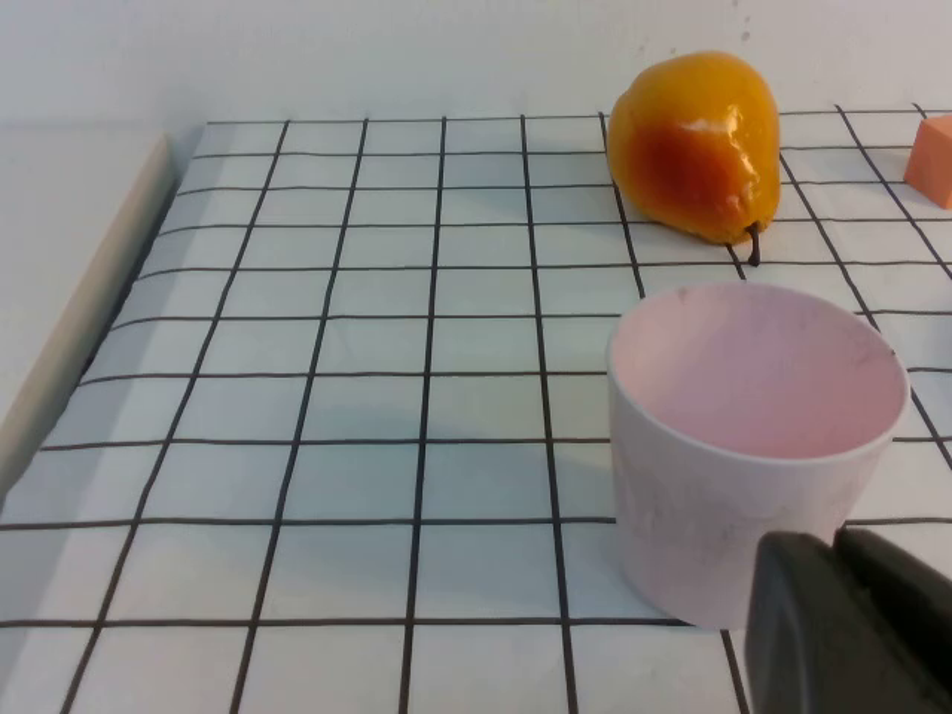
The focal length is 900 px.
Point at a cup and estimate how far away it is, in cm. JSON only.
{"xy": [759, 400], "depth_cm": 29.7}
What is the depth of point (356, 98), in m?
0.589
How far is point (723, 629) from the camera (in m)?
0.293
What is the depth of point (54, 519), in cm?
33.4
